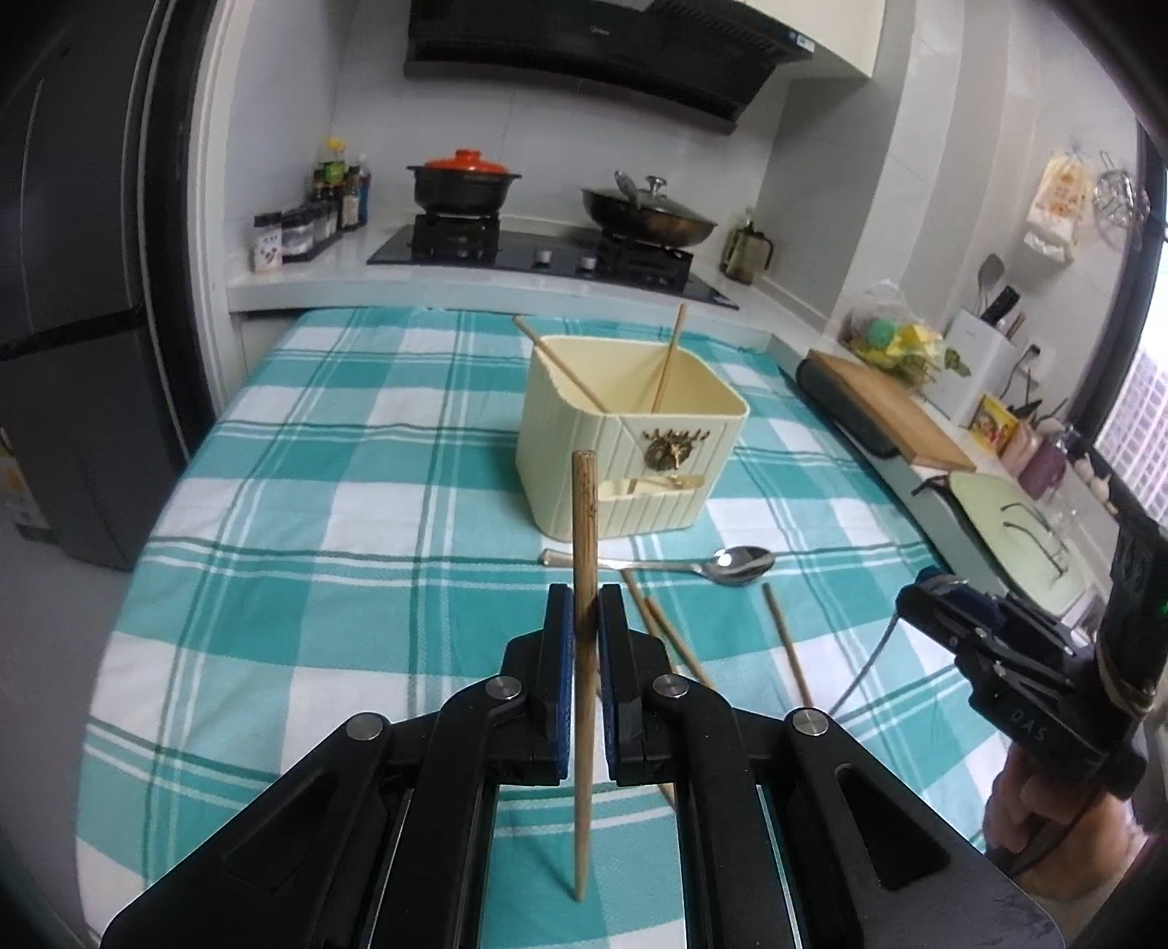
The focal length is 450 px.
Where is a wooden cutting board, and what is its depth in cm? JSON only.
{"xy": [877, 393], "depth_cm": 62.4}
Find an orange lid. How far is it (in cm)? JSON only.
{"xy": [468, 159], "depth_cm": 72.0}
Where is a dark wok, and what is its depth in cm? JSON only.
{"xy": [642, 215], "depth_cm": 77.9}
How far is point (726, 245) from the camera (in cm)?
118.9
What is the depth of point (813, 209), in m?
0.888
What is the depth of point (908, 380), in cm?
78.2
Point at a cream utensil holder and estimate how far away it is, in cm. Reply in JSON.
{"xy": [687, 443], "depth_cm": 32.2}
